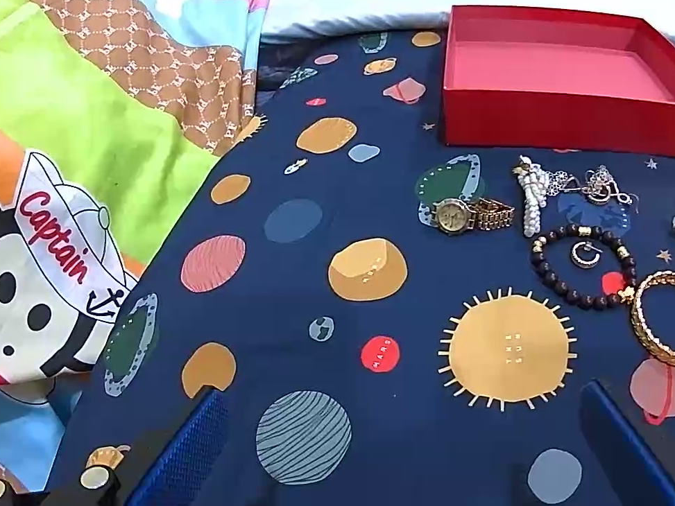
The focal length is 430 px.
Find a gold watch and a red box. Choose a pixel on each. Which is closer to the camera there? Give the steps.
Gold watch: at (456, 214), depth ~ 25.7 cm
Red box: at (529, 76), depth ~ 39.2 cm
Depths: 25.7 < 39.2
Answer: gold watch
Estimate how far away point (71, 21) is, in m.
0.30
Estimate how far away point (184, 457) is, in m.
0.08
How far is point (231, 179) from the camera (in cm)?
32.8
